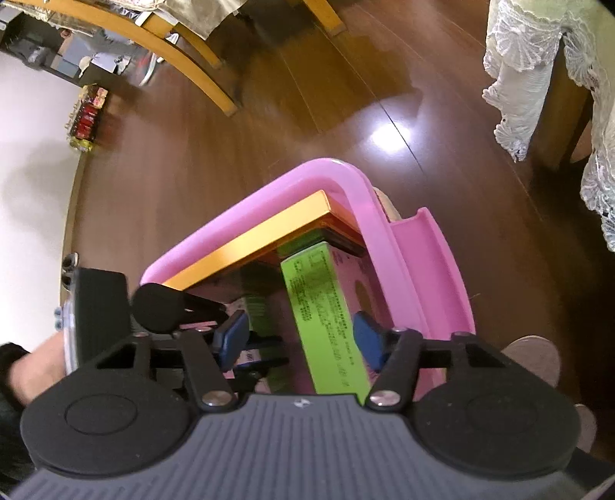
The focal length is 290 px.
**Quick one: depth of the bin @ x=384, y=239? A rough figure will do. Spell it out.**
Five inches.

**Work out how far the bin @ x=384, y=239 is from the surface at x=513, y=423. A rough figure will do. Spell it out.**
Four inches.

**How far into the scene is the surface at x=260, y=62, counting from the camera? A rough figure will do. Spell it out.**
Thirty inches.

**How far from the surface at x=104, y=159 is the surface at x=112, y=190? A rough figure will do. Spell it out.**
Twenty-two inches.

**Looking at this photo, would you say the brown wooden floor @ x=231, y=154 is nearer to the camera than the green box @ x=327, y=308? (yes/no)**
No.

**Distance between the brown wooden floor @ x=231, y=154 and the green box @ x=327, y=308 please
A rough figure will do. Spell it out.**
Twenty-six inches.

